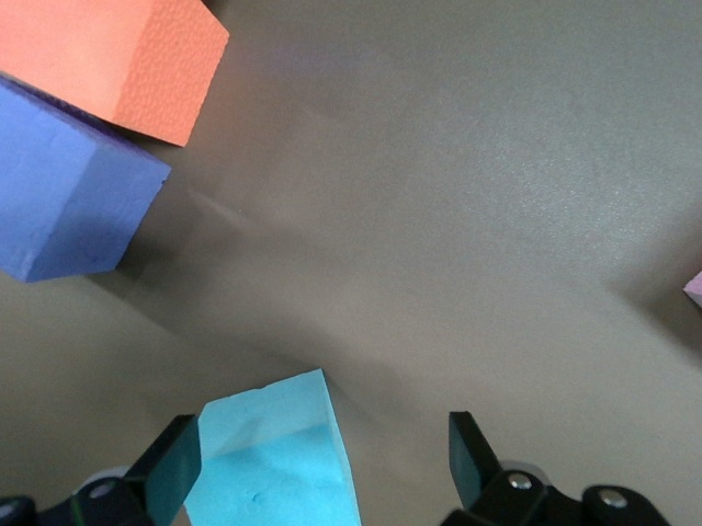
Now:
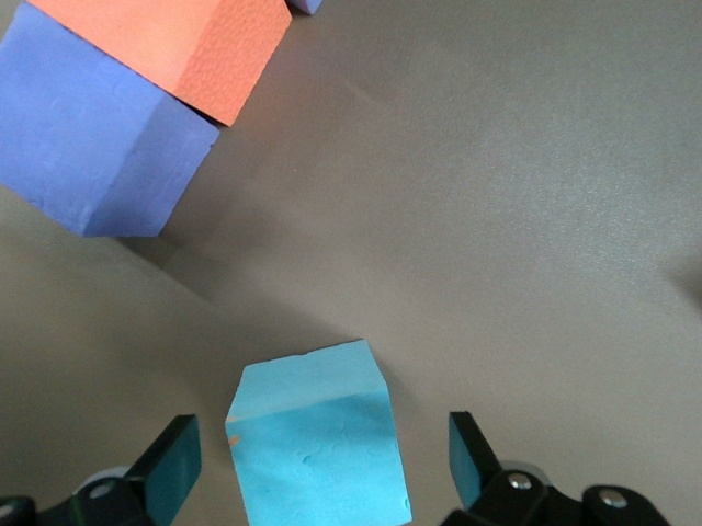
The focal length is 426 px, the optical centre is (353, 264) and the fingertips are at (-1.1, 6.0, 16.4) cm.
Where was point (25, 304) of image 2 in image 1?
out of view
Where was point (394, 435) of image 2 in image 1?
[339, 468]
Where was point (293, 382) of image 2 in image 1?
[246, 420]
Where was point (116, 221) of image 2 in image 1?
[62, 265]
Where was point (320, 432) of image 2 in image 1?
[267, 470]
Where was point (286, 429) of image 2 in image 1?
[236, 468]
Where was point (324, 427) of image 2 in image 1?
[270, 465]
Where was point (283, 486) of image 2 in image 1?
[236, 524]
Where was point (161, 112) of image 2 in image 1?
[99, 161]
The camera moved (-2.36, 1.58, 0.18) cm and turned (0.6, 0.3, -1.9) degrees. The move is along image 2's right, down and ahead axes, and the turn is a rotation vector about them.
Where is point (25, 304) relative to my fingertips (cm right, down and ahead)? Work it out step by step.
Match in image 1: out of view, so can't triangulate
Estimated depth ≈ 22.0 cm
Right of the camera ≈ -17.2 cm
Down from the camera ≈ 2.1 cm
Offset = (right, down, depth) - fingertips = (-17.2, 2.1, 22.0) - (-1.1, 6.0, 16.4) = (-16.1, -3.9, 5.6) cm
Is that point where the fingertips would close? no
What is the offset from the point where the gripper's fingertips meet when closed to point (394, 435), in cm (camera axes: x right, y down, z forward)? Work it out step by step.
Match in image 1: (339, 468)
Lens distortion: small
Without the rotation = (339, 468) rotated by (-0.6, -0.3, 1.9) degrees = (330, 473)
Parallax in x = 330 - 394 = -64 px
Pixels from centre = 330 - 353 = -23 px
Depth = (focal length · move right - pixels from centre · move ahead) / parallax = (426 · (-2.36) - (-23) · 0.18) / (-64) = (-1005.36 - (-4.14)) / (-64) = -1001.22 / (-64) = 15.6 cm
Right of the camera = (x - centre x) · depth / focal length = (394 - 353) · 15.6 / 426 = 1.5 cm
Down from the camera = (y - centre y) · depth / focal length = (435 - 264) · 15.6 / 426 = 6.3 cm
Offset = (right, down, depth) - fingertips = (1.5, 6.3, 15.6) - (-1.1, 6.0, 16.4) = (2.6, 0.3, -0.8) cm
Is that point where the fingertips would close? maybe
